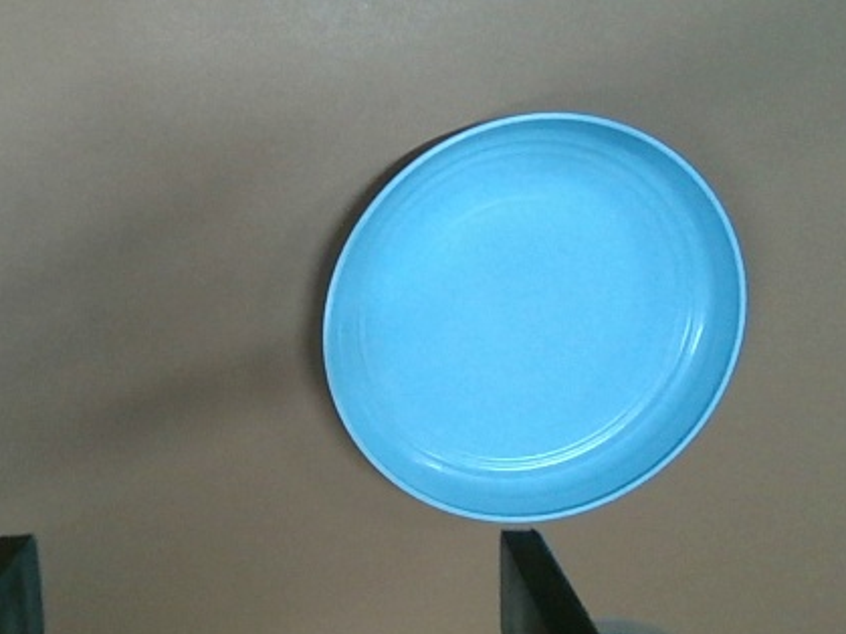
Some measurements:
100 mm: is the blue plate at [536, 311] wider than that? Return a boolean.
True

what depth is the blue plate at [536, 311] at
37.7 cm

